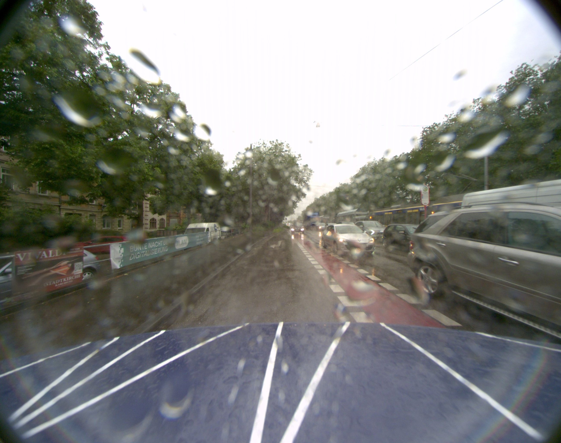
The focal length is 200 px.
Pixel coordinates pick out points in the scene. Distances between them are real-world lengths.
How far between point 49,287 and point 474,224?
7.75 meters

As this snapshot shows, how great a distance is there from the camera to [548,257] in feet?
7.63

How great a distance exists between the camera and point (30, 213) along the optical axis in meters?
15.3

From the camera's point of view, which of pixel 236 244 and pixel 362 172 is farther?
pixel 362 172

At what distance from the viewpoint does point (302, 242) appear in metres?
16.1

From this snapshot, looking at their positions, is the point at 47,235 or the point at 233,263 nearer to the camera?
the point at 233,263

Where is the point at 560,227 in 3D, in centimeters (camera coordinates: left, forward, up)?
(-307, 217, -4)

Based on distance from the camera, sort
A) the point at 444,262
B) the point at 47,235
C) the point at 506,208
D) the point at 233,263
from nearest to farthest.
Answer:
the point at 444,262 < the point at 506,208 < the point at 233,263 < the point at 47,235

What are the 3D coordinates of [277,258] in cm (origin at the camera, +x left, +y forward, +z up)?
(18, 930, -163)

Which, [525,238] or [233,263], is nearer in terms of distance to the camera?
[525,238]

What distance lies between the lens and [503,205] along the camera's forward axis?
17.5 ft

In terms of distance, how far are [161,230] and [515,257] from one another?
148 feet

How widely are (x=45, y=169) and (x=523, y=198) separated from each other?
583 inches

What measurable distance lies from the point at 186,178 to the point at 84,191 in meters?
13.0

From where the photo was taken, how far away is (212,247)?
12230mm

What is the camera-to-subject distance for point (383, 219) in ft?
77.5

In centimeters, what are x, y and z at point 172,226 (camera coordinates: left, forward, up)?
(2513, 4526, -64)

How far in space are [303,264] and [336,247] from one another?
2.25 meters

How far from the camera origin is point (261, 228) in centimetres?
3362

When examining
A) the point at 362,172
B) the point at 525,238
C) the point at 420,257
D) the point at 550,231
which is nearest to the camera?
the point at 550,231

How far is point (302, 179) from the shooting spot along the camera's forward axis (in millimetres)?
43103

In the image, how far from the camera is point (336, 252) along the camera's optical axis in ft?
29.7

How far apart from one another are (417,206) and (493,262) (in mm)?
18150
